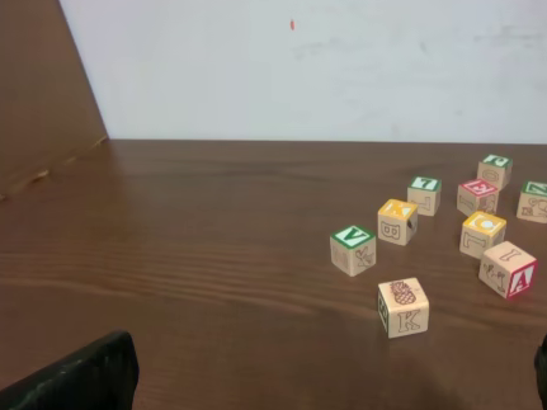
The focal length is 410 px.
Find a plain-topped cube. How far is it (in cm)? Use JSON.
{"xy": [401, 297], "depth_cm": 29.7}
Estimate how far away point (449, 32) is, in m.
0.528
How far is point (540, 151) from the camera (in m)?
0.556
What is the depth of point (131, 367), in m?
0.094
